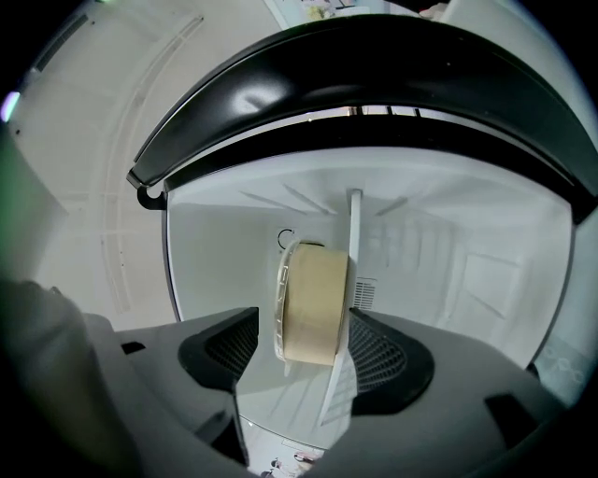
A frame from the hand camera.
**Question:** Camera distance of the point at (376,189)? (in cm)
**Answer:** 8.7 cm

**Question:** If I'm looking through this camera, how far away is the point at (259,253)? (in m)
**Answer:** 0.271 m

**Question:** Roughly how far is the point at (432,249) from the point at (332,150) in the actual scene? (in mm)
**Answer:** 262 mm

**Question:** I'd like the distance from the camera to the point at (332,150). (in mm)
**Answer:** 57 mm

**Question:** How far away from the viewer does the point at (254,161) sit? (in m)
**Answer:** 0.073 m

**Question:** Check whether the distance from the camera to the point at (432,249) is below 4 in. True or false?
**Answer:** false

